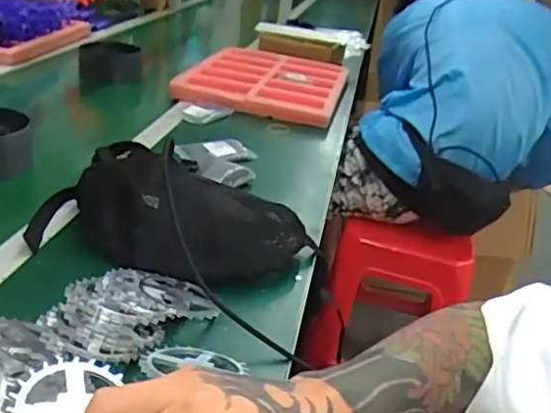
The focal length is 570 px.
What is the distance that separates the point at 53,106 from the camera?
143.5 cm

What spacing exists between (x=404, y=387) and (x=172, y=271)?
0.307m

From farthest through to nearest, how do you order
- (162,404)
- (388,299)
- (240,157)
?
1. (388,299)
2. (240,157)
3. (162,404)

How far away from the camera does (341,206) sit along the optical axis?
1396 millimetres

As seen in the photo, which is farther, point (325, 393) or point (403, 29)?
point (403, 29)

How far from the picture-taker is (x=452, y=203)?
1.414 m

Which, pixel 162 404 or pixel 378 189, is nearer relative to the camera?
pixel 162 404

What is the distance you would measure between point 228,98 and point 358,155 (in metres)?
0.350

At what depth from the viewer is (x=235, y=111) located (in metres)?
1.192

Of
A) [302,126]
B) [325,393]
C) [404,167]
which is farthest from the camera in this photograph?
[404,167]

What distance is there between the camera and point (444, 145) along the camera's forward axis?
1.332 metres

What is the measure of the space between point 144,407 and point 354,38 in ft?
6.682

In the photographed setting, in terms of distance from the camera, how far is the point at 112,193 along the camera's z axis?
23.66 inches

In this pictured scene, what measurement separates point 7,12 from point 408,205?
1.122m

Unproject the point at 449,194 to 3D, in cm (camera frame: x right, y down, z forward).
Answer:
(40.9, -2.9, 139.3)

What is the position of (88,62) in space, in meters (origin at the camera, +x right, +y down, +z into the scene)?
(-0.476, -0.368, 1.424)

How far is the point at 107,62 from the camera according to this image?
1.442m

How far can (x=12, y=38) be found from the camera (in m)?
1.433

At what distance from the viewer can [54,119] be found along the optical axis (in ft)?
4.802

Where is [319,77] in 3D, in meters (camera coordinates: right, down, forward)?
(0.111, -0.328, 1.471)

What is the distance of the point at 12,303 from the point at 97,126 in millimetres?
966

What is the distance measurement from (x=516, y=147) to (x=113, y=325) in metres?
1.239

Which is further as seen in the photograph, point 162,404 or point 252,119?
point 252,119
